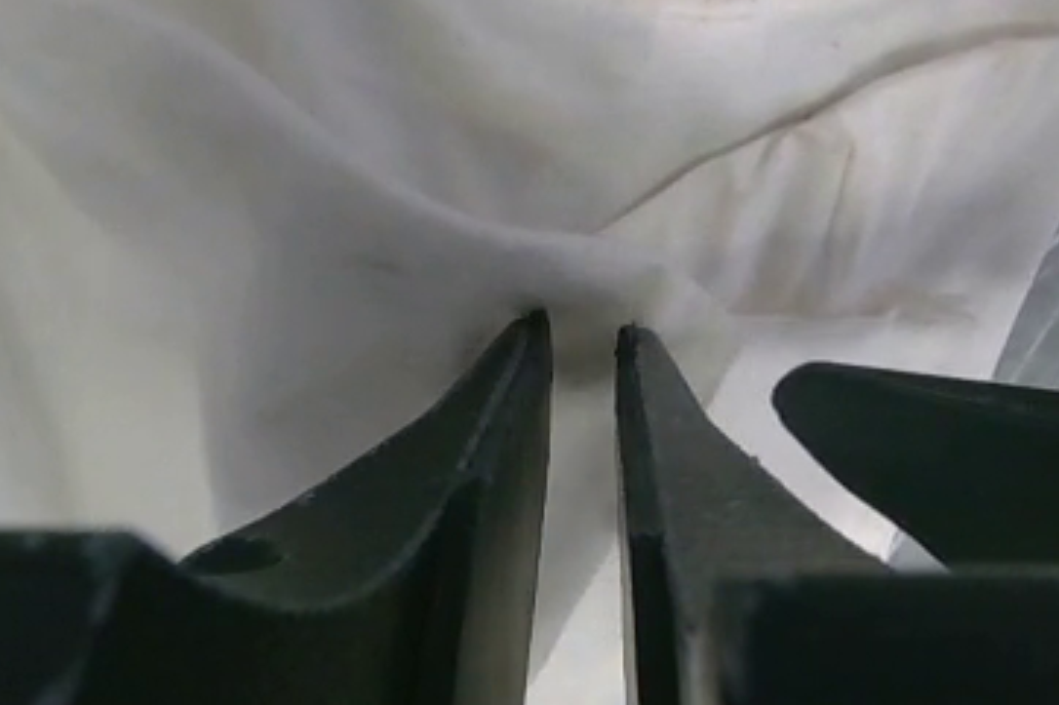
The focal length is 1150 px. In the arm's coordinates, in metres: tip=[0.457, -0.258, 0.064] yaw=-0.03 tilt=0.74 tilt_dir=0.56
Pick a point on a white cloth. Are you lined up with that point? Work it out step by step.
White cloth: at (296, 42)
Where the gripper would land if it went straight down: (461, 248)
Gap right in the picture ~ -0.017 m
Gap up in the picture ~ 0.034 m
Picture right, in the arm's axes = (cos(yaw), sin(yaw)) = (cos(-0.03), sin(-0.03)) = (1.000, -0.030)
Picture up, in the arm's axes = (-sin(yaw), cos(yaw)) = (0.030, 1.000)
Move = gap right * picture right + gap up * picture up = -0.017 * (1.000, -0.030) + 0.034 * (0.030, 1.000) = (-0.016, 0.035) m
Target = tip + move = (0.457, -0.258) + (-0.016, 0.035) = (0.441, -0.223) m
Distance to move = sqrt((-0.016)**2 + 0.035**2) = 0.038 m
Lined up (within 0.02 m)? 0.038 >= 0.02, so no
